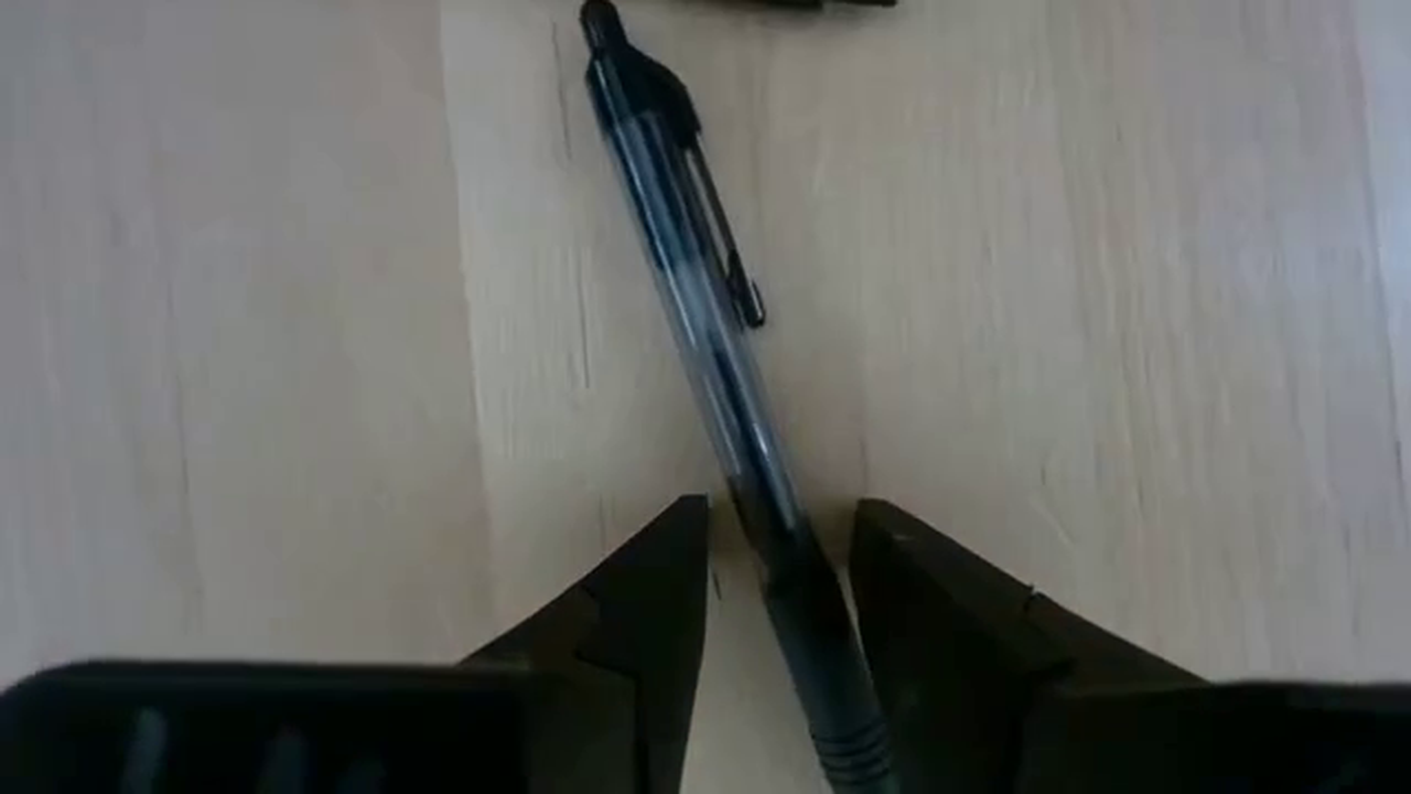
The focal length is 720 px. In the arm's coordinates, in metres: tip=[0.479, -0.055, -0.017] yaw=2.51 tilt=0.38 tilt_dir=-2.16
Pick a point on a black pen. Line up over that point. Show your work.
Black pen: pixel (702, 376)
Where the gripper would land: (778, 529)
Error right in the picture: about -0.011 m
Error up in the picture: about 0.023 m
Picture right, in the arm's axes = (cos(yaw), sin(yaw)) = (cos(2.51), sin(2.51)) = (-0.807, 0.590)
Picture up, in the arm's axes = (-sin(yaw), cos(yaw)) = (-0.590, -0.807)
Move = error right * picture right + error up * picture up = -0.011 * (-0.807, 0.590) + 0.023 * (-0.590, -0.807) = (-0.005, -0.025) m
Goal = tip + move = (0.479, -0.055) + (-0.005, -0.025) = (0.474, -0.080) m
Distance to move = sqrt((-0.005)^2 + (-0.025)^2) = 0.025 m
Lined up before moving (within 0.02 m)? 0.025 >= 0.02, so no
